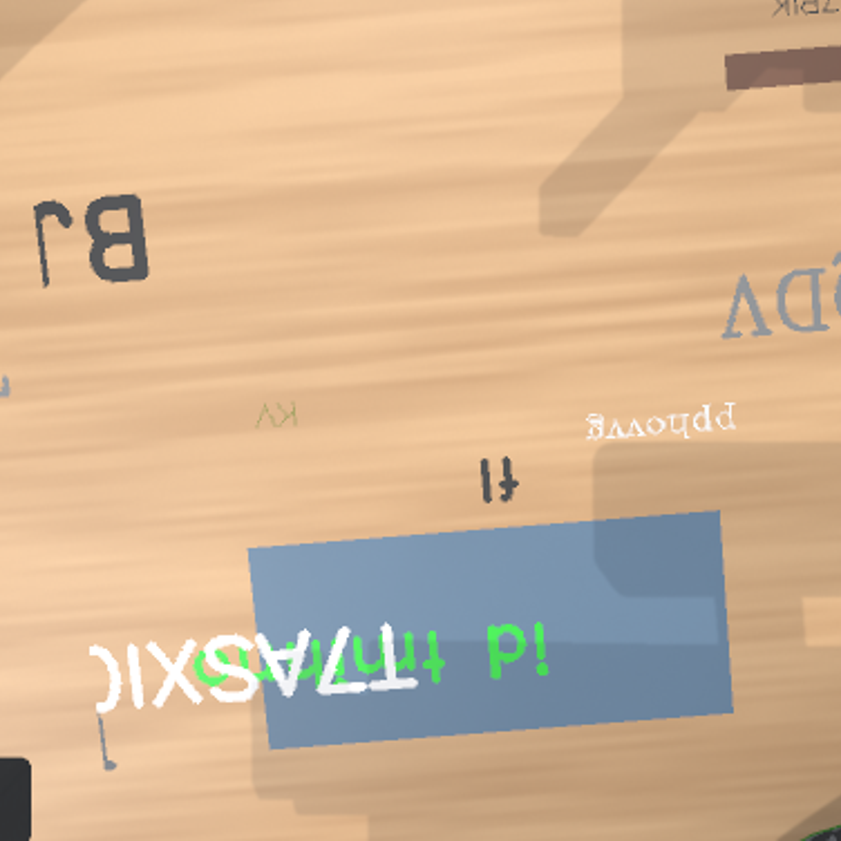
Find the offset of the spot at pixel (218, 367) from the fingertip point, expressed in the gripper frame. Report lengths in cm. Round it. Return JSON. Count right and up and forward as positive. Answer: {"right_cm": -6, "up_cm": 4, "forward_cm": 11}
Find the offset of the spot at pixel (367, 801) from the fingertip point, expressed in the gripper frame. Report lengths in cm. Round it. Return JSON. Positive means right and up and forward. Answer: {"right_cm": -3, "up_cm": -5, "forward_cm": 11}
